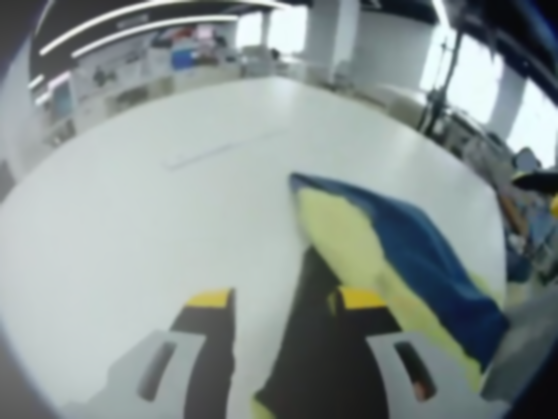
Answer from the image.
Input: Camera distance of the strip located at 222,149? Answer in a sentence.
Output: The camera's distance to the strip located at 222,149 comes out to 33.3cm.
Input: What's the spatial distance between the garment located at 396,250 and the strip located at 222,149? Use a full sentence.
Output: The actual distance between the garment located at 396,250 and the strip located at 222,149 is close to 31.4cm.
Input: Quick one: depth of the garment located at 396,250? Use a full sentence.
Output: Seen from the camera, the garment located at 396,250 lies at a depth of 19.7cm.
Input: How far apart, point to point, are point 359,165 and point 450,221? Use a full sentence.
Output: The vector from point 359,165 to point 450,221 has a length of 20.6cm.
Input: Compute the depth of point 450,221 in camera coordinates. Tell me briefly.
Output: From the lens, point 450,221 is about 25.0cm away.
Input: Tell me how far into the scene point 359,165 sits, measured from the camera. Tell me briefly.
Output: From the lens, point 359,165 is about 33.3cm away.
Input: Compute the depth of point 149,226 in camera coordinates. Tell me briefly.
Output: Point 149,226 has a depth from the camera of 20.6cm.
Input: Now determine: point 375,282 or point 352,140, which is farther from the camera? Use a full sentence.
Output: Out of point 375,282 and point 352,140, the one further from the camera is point 352,140.
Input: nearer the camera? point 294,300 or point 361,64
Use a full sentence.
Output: Of point 294,300 and point 361,64, the lower depth value goes to point 294,300.
